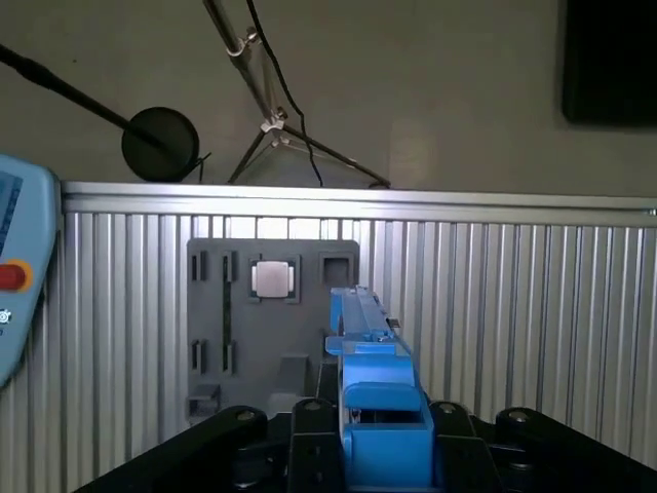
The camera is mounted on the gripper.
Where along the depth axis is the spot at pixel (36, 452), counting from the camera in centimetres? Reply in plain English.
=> The depth of the spot at pixel (36, 452) is 48.9 centimetres.
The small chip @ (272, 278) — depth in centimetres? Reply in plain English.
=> The camera depth at the small chip @ (272, 278) is 47.6 centimetres.
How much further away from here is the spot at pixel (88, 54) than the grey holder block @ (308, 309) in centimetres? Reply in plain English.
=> Relative to the grey holder block @ (308, 309), the spot at pixel (88, 54) is further back by 78.8 centimetres.
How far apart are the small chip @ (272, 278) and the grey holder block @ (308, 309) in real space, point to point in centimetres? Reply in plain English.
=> Measured point to point, the small chip @ (272, 278) and the grey holder block @ (308, 309) are 5.7 centimetres apart.
